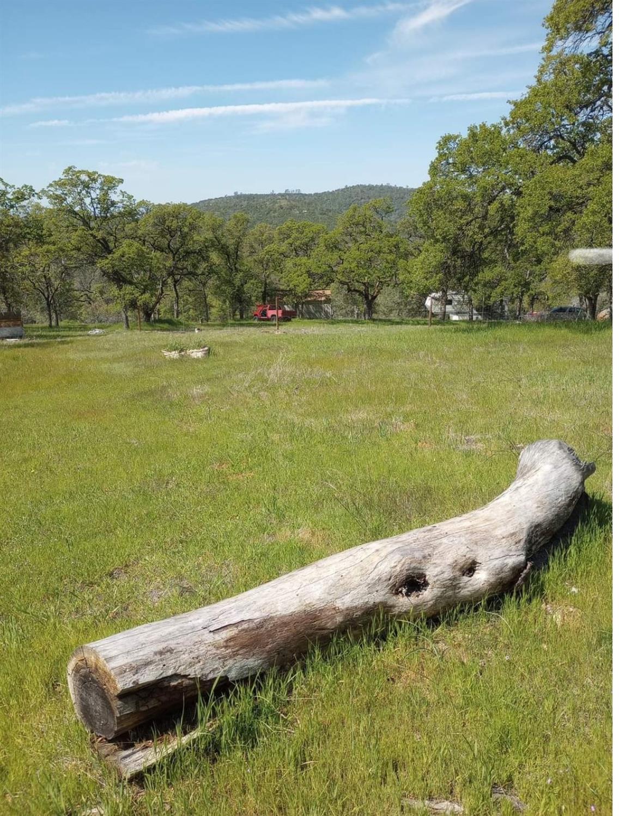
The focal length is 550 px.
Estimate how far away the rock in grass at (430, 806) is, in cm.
243.9
